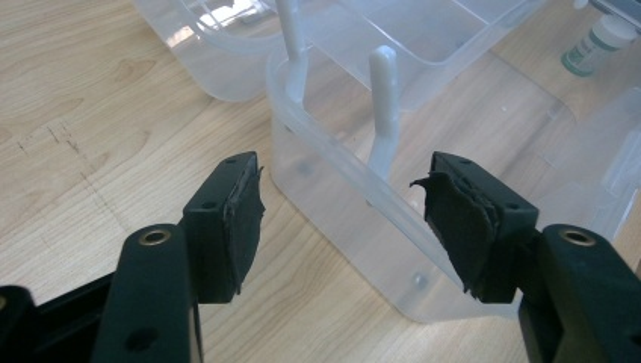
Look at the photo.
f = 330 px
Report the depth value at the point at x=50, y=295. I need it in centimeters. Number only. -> 19.5
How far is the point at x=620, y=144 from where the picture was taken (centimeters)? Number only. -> 21.9
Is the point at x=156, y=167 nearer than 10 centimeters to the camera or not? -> nope
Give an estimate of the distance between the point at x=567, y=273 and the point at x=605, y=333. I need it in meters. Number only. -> 0.013
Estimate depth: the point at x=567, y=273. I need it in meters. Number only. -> 0.060
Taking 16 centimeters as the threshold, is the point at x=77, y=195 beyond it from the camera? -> yep
